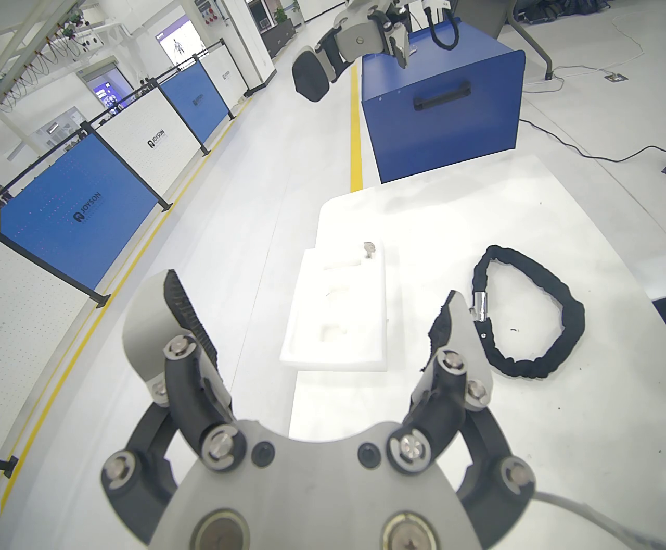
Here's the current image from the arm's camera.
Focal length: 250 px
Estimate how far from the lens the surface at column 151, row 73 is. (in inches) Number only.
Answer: 188.9
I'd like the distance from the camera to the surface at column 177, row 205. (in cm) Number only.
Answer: 315.6
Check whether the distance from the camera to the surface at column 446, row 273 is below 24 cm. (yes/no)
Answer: No
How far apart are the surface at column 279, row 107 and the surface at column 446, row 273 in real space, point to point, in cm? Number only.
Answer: 459.3
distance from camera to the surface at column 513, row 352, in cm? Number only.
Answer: 37.3
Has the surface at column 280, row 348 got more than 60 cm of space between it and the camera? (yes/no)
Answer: Yes
